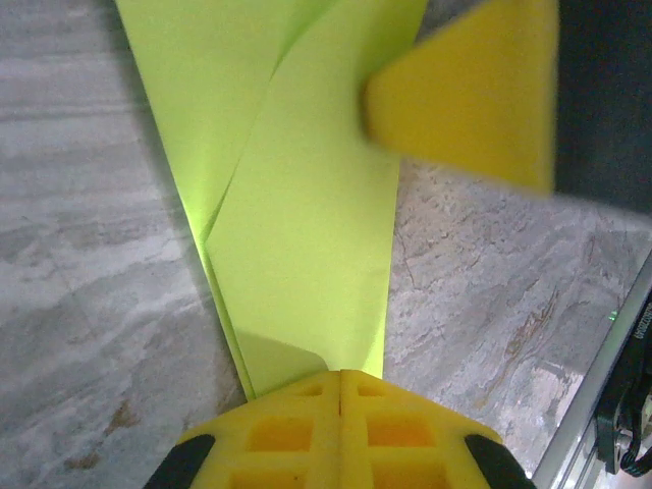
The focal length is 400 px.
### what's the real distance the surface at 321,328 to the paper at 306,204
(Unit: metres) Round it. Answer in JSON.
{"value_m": 0.03}

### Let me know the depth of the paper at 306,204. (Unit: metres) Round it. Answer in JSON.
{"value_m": 0.08}

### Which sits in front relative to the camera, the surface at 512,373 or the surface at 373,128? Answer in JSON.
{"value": "surface at 373,128"}

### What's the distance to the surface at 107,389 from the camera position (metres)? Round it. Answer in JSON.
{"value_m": 0.06}

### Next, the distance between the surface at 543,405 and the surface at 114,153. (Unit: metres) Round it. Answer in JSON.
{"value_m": 0.21}

